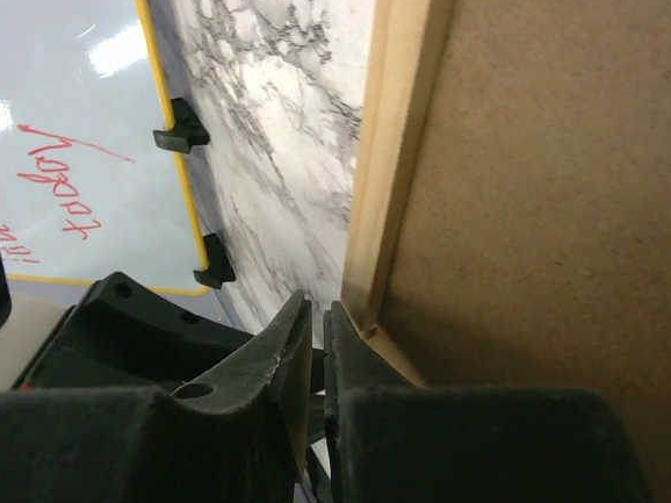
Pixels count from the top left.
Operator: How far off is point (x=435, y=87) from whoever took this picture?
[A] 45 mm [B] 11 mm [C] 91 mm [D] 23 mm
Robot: C
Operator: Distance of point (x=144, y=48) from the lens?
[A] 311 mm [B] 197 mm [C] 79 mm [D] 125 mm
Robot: A
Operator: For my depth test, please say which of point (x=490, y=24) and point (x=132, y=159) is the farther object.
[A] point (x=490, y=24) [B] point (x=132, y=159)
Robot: B
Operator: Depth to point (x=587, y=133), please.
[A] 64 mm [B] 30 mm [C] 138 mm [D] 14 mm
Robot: A
